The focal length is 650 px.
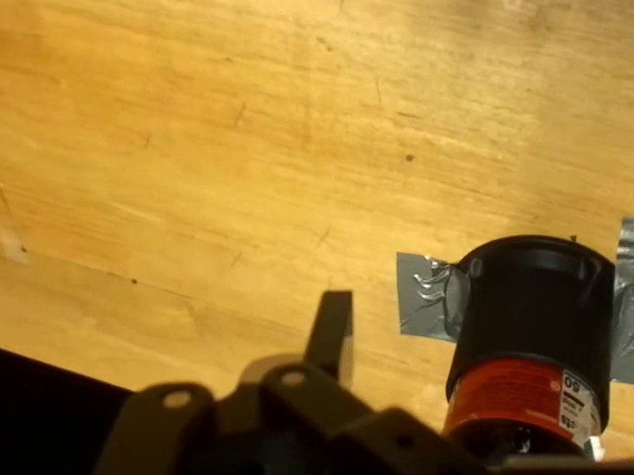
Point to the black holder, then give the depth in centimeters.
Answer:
(536, 315), 30.4 centimeters

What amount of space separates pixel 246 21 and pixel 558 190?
168 millimetres

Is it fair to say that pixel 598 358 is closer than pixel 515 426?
No

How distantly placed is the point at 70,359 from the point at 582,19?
19.71 inches

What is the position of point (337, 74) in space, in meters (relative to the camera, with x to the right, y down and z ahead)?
(0.010, -0.077, 0.308)

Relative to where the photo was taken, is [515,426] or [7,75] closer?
[515,426]

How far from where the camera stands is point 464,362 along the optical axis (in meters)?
0.31

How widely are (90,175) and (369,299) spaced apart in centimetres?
18.7

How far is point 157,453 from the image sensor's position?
0.10 meters

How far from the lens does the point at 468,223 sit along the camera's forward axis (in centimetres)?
33.7

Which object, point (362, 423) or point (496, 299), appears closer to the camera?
point (362, 423)

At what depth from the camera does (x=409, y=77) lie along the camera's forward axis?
294mm

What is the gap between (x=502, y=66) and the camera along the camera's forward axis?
10.75 inches

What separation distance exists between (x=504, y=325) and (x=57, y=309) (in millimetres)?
373

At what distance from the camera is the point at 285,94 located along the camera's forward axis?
32.5 centimetres

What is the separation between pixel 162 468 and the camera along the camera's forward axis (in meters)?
0.09

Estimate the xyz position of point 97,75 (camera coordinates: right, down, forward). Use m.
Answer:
(-0.115, -0.086, 0.363)

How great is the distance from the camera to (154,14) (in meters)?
0.32
